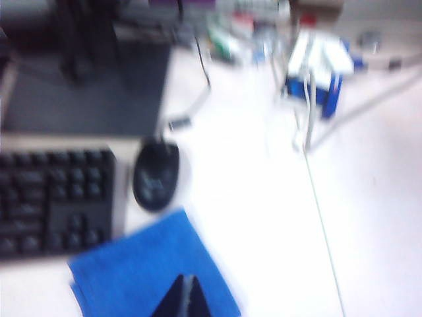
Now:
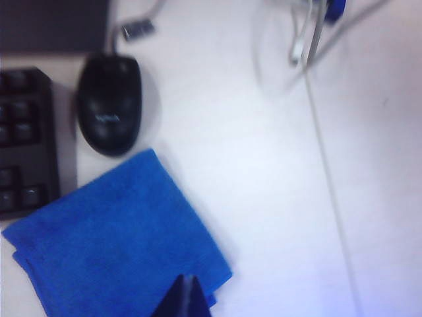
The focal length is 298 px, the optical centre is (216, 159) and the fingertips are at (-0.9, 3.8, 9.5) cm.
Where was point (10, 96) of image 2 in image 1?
[88, 167]
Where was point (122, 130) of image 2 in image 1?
[163, 194]
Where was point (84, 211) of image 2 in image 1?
[126, 252]
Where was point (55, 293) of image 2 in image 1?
out of view
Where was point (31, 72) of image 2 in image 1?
[105, 151]
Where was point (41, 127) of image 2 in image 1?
[106, 188]
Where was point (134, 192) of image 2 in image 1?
[166, 241]
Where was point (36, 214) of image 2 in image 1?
[91, 253]
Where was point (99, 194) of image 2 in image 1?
[140, 241]
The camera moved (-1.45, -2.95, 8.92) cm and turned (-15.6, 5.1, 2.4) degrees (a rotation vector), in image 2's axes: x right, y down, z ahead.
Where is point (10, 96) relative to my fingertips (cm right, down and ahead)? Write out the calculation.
In image 1: (88, 167)
Lens distortion: small
Without the rotation = (88, 167) rotated by (15.6, -5.1, -2.4) degrees = (50, 89)
Disparity in x = 50 - 10 = 40 px
Pixels from centre = 50 - 216 = -166 px
Depth = (focal length * move right - pixels from centre * move ahead) / disparity = (298 * (-1.45) - (-166) * 8.92) / 40 = (-432.1 - (-1480.72)) / 40 = 1048.62 / 40 = 26.2 cm
Right of the camera = (x - centre x) * depth / focal length = (10 - 216) * 26.2 / 298 = -18.1 cm
Down from the camera = (y - centre y) * depth / focal length = (96 - 159) * 26.2 / 298 = -5.5 cm
Offset = (right, down, depth) - fingertips = (-18.1, -5.5, 26.2) - (-0.9, 3.8, 9.5) = (-17.2, -9.3, 16.7) cm
Is that point where the fingertips would close? no
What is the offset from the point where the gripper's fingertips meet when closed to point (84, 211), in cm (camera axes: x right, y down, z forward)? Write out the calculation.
In image 1: (126, 252)
Lens distortion: small
Without the rotation = (126, 252) rotated by (15.6, -5.1, -2.4) degrees = (103, 174)
Disparity in y = 174 - 211 = -37 px
Pixels from centre = 174 - 159 = 15 px
Depth = (focal length * move down - pixels from centre * move ahead) / disparity = (298 * (-2.95) - 15 * 8.92) / (-37) = (-879.1 - 133.8) / (-37) = -1012.9 / (-37) = 27.4 cm
Right of the camera = (x - centre x) * depth / focal length = (84 - 216) * 27.4 / 298 = -12.1 cm
Down from the camera = (y - centre y) * depth / focal length = (211 - 159) * 27.4 / 298 = 4.8 cm
Offset = (right, down, depth) - fingertips = (-12.1, 4.8, 27.4) - (-0.9, 3.8, 9.5) = (-11.2, 1.0, 17.9) cm
Is that point where the fingertips would close? no
